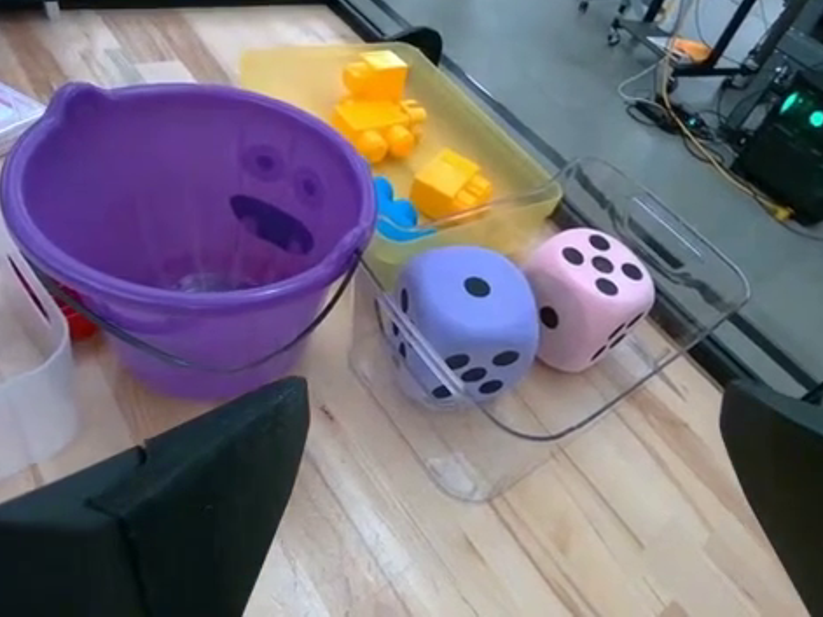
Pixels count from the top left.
If I drag the purple die at pixel column 462, row 325 straight toward the purple cup, which way does it move in the image, right or left?
left
If the pink die at pixel column 591, row 298 were pulled directly toward the purple cup, would it move to the left or right in the image?
left
If I stand where the camera is, which way do I move my hand to go from the purple die at pixel column 462, row 325 to the pink die at pixel column 591, row 298, right or left?
right
